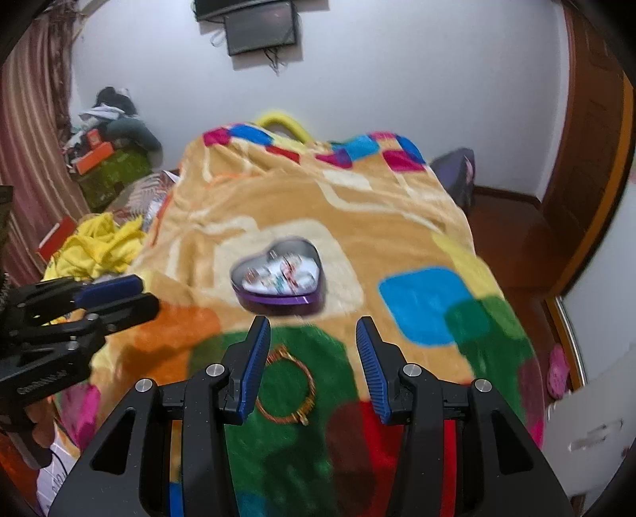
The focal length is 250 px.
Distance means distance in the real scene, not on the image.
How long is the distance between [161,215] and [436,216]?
2.245ft

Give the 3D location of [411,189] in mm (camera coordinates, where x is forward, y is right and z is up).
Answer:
(567, 258, 188)

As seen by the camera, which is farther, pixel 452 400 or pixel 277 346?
pixel 277 346

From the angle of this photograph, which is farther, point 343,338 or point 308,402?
point 343,338

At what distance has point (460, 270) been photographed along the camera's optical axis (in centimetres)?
26.0

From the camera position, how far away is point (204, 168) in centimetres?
60.3

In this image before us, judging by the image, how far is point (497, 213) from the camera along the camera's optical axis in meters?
1.317

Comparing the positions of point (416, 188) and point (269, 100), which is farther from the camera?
point (269, 100)

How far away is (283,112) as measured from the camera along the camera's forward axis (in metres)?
1.266

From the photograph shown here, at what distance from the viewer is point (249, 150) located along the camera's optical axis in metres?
0.603

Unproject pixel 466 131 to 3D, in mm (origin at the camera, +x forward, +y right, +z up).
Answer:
(1170, 998, 840)

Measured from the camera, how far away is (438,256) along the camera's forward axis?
27.4 cm

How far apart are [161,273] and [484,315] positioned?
379mm

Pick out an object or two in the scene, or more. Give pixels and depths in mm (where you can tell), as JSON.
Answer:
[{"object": "screen", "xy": [260, 26]}, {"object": "purple heart-shaped tin", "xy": [278, 300], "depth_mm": 225}]

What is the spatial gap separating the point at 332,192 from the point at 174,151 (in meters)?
1.646

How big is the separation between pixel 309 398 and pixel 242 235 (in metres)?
0.249

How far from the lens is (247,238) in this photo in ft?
1.128

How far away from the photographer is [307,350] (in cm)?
20.4
